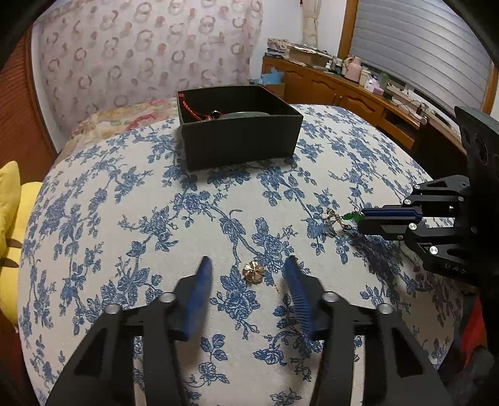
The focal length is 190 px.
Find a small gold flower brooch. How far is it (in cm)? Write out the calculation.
Position in the image: (253, 272)
Edge pixels: (242, 269), (264, 275)
Apparent size = √((264 − 242)² + (275 − 269)²) = 23 px
Actual size ≈ 1.6 cm
Distance from the camera = focal length × actual size ÷ apparent size = 190 × 1.6 ÷ 23 = 13.2 cm
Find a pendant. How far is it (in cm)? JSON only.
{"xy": [351, 215], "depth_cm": 15.0}
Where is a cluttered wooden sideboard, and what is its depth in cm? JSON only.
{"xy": [359, 94], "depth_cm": 101.8}
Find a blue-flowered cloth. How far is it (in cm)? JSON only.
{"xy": [125, 194], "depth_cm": 16.8}
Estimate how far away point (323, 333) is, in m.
0.062
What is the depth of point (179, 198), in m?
0.170
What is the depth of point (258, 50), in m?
1.605
